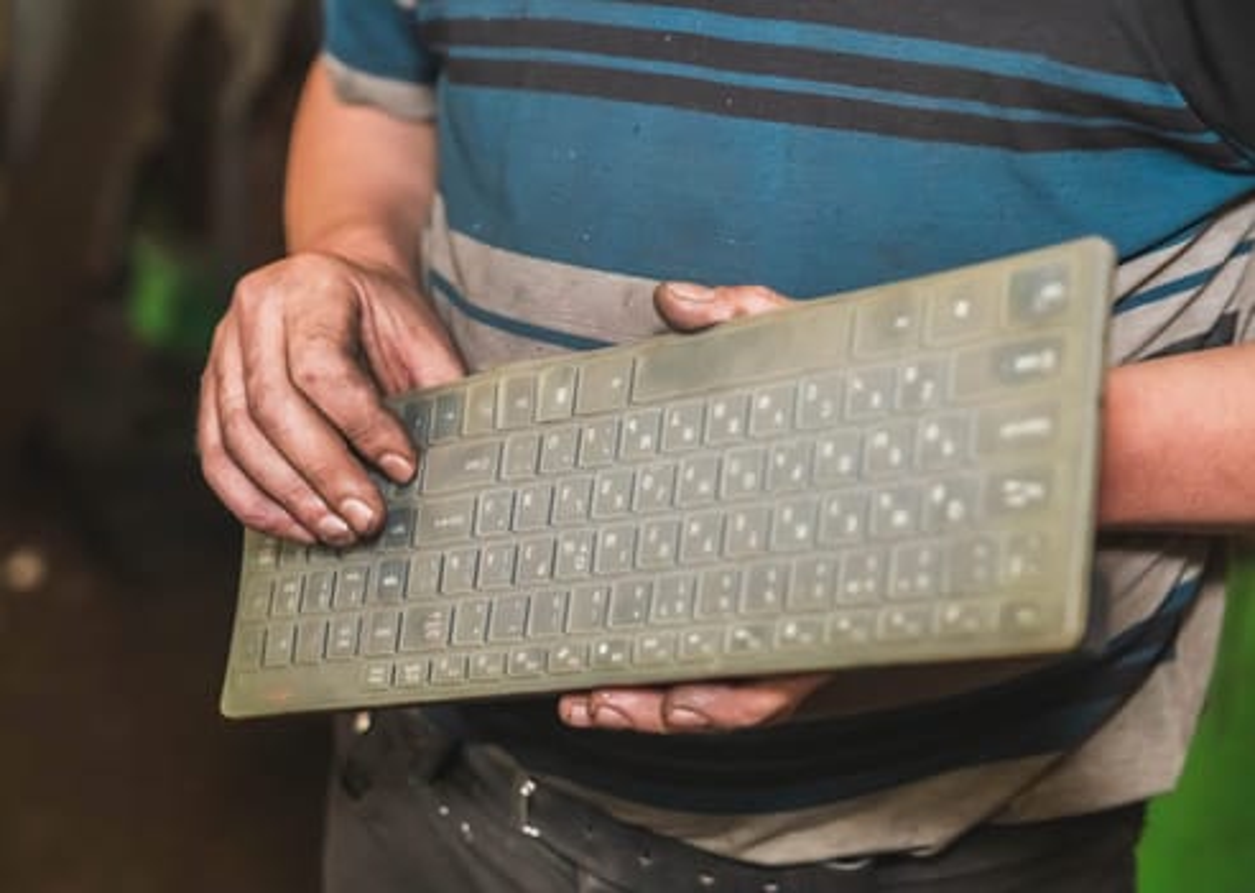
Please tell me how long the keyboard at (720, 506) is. 33.4 cm
